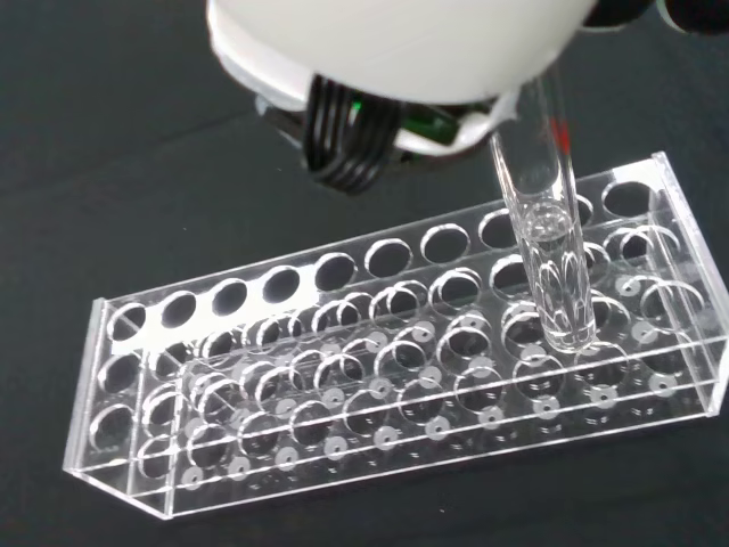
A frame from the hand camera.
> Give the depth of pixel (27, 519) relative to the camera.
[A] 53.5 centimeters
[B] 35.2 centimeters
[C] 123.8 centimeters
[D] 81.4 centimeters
B
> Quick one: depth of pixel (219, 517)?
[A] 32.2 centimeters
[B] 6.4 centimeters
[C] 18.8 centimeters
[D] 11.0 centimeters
A
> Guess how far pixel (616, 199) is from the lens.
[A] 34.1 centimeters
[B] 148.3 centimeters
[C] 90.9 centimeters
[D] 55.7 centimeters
A
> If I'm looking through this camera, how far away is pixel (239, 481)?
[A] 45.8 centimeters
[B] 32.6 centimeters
B
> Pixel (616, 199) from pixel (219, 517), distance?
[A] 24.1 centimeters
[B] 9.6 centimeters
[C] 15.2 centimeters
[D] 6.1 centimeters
A
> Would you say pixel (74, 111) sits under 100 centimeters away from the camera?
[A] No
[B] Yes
B
